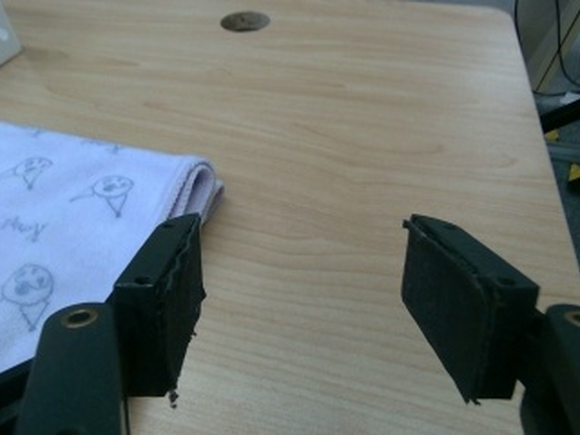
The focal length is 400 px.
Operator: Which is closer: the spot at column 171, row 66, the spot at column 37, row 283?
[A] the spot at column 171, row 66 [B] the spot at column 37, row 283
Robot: B
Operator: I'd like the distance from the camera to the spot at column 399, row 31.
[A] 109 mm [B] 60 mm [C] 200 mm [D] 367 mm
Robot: D
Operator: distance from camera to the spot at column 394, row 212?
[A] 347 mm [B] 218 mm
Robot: B
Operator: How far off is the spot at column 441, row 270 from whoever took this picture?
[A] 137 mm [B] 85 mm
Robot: B
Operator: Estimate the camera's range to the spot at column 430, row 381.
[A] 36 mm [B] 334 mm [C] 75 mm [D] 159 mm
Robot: D
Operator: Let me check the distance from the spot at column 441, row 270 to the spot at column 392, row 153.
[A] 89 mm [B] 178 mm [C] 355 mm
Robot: B
